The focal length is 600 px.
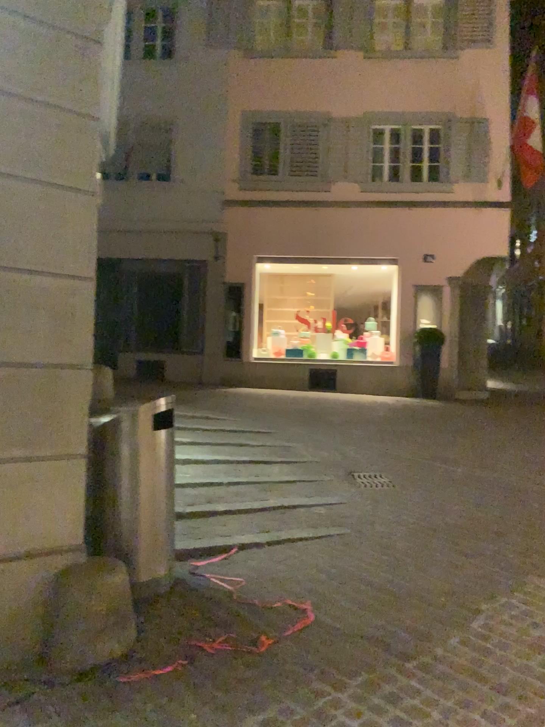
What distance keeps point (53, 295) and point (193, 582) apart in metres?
1.93

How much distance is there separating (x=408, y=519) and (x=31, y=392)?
3059mm

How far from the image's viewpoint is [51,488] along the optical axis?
3137 millimetres

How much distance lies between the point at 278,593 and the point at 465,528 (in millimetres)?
1749

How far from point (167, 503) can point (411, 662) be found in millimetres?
1649

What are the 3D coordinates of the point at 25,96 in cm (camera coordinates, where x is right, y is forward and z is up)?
(-124, 306, 131)

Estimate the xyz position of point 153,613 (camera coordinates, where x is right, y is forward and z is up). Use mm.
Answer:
(-660, 3381, -1441)

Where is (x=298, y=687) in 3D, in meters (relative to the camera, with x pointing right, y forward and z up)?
(0.12, 2.69, -1.48)

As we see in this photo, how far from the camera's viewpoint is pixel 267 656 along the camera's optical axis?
2.94m

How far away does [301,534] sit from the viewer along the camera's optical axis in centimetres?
449

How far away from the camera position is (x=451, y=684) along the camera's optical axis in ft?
8.89

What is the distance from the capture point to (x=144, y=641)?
122 inches

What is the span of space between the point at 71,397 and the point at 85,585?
3.12 feet

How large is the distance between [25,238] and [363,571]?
2818 millimetres

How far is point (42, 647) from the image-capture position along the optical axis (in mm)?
2982

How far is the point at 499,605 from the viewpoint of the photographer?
11.2 feet

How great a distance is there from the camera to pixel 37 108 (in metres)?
3.10

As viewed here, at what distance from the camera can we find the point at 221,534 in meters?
4.45
